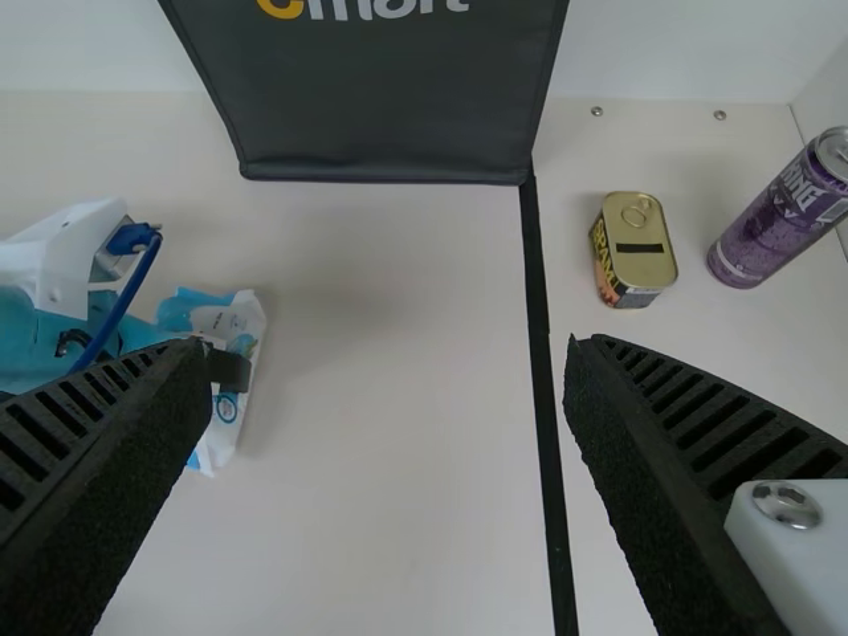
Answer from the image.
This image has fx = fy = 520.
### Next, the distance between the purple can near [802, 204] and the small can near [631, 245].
12.7 cm.

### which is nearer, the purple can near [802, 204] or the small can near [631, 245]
The purple can.

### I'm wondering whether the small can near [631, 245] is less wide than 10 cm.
Yep.

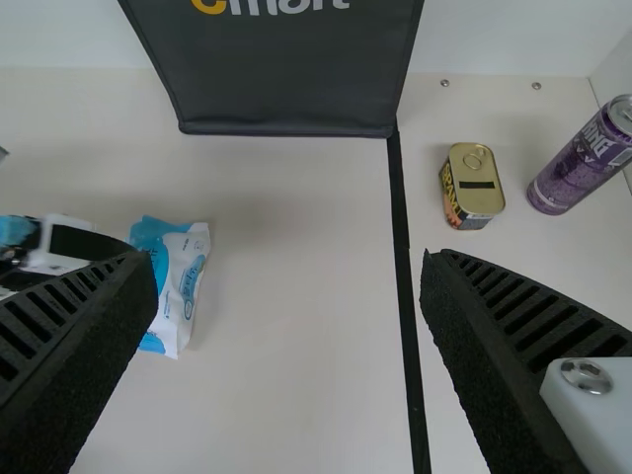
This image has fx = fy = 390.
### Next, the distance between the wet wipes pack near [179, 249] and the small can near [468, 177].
34.4 cm.

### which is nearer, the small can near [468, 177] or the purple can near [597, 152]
The purple can.

